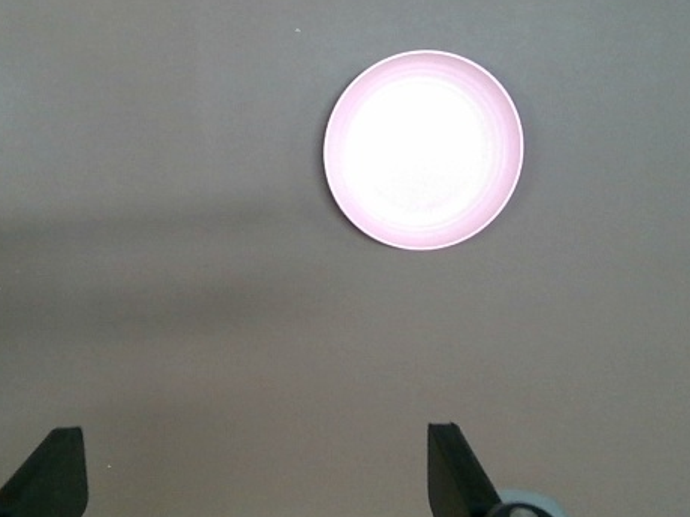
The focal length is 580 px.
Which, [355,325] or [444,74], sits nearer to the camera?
[444,74]

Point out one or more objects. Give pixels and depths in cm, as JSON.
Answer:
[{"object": "pink plate", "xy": [423, 151], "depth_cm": 59.3}]

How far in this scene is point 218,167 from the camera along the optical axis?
59.4 centimetres

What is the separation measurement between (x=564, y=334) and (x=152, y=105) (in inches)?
19.73

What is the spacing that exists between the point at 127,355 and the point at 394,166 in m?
0.36

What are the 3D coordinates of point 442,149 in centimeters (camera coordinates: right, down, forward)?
(9.8, -11.1, 59.4)

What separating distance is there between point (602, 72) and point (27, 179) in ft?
1.98

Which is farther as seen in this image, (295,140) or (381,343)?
(381,343)

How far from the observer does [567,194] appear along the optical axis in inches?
24.43

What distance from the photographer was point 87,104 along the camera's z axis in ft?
1.88

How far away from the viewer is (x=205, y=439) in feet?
2.17

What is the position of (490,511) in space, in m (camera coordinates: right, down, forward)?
(0.028, 0.048, 0.117)

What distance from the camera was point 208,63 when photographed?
1.871ft

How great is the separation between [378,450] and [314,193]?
300mm

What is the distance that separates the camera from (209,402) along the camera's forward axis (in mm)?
652

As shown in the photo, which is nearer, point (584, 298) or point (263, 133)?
point (263, 133)

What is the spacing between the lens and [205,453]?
2.184 ft

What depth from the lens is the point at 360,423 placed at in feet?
2.19
